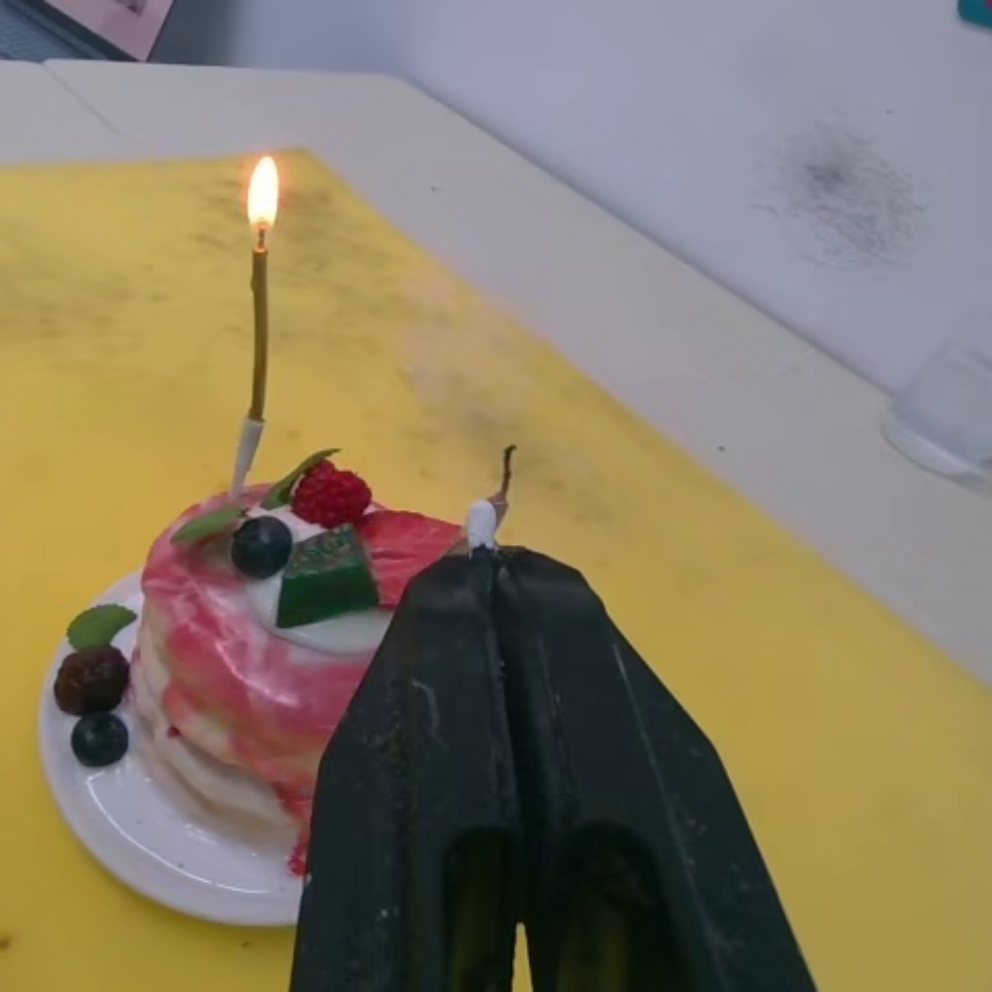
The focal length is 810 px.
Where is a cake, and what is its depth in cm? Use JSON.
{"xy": [273, 587], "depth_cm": 18.4}
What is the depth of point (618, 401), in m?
0.446
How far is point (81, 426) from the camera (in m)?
0.316
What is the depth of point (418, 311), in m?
0.462
